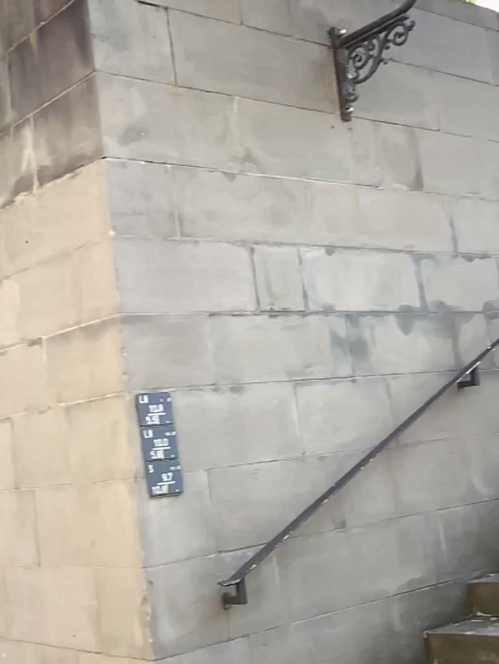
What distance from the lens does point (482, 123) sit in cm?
511

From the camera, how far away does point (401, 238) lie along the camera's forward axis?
4565 mm

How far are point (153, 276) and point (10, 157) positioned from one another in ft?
2.87

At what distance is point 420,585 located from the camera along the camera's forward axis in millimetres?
4195

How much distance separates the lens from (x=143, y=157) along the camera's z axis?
366 cm

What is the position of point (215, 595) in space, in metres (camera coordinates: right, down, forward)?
(-0.12, 0.91, 3.49)

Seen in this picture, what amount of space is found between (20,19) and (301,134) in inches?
47.5

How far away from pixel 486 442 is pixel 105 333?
6.68 ft

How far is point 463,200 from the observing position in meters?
4.93

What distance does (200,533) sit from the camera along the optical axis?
3494 mm

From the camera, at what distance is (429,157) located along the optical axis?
15.8ft

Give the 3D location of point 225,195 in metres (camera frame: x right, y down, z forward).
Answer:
(-0.09, -0.52, 3.88)

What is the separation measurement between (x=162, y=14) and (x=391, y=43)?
4.38 feet

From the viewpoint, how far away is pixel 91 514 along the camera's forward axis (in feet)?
11.5

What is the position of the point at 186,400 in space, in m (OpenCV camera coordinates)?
(-0.22, 0.24, 3.56)

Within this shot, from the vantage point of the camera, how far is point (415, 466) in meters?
4.32
